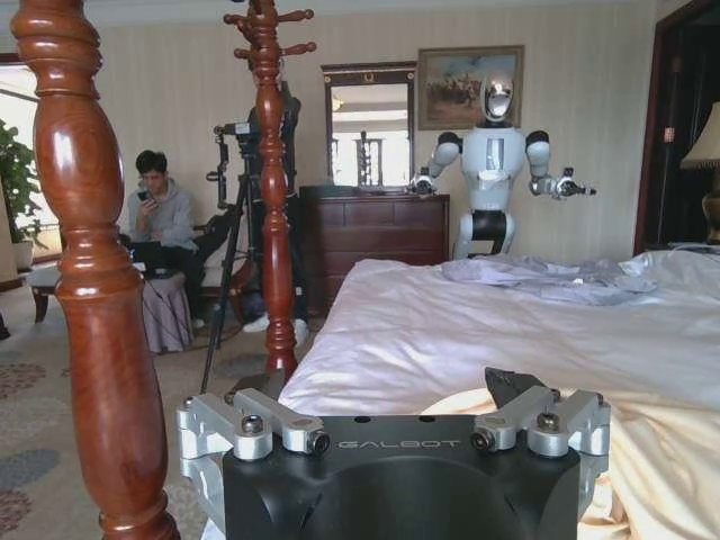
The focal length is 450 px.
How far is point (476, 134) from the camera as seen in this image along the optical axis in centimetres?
203.7

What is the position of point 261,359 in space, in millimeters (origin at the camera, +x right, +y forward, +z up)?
(-568, 2489, -475)

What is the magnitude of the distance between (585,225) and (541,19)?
1.64 metres

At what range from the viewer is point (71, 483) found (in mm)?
1444

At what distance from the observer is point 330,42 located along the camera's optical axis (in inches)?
137.98

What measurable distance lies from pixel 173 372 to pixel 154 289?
21.06 inches

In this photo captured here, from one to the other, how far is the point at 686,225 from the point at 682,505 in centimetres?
386.2

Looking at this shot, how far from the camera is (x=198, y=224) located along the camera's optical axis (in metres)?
3.83

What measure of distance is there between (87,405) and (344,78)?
3446 millimetres

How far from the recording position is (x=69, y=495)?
54.43 inches

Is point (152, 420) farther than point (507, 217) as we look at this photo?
No

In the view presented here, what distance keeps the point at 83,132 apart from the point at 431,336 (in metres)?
0.67

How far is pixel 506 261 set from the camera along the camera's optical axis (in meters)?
1.51

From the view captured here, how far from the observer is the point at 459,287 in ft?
4.45

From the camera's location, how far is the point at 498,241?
88.46 inches

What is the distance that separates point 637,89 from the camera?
134.65 inches

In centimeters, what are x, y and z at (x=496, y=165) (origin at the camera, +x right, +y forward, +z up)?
(61.1, 201.5, 49.7)

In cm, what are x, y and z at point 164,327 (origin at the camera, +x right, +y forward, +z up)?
(-117.1, 261.1, -31.4)

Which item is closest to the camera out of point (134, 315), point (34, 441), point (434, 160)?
point (134, 315)

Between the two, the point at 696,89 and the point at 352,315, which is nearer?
the point at 352,315

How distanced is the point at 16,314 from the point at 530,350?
4.07 m

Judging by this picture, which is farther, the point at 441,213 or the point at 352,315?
the point at 441,213

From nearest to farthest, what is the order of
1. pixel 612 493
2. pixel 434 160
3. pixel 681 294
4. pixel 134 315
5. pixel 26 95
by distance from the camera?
pixel 612 493
pixel 134 315
pixel 681 294
pixel 434 160
pixel 26 95
